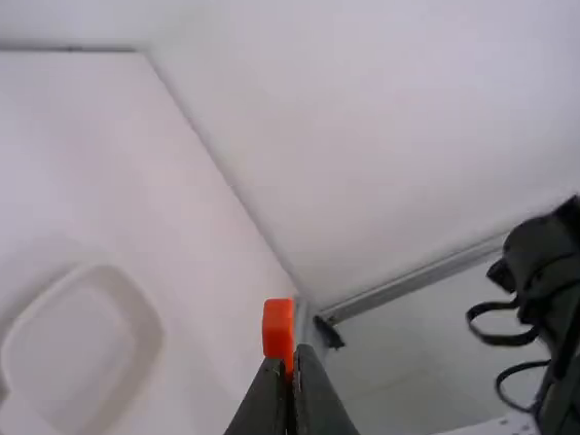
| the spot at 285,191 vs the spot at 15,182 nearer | spot at 15,182 |
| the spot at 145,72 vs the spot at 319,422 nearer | spot at 319,422 |
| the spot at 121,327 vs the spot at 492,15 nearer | spot at 121,327 |
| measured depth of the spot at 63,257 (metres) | 0.456 |
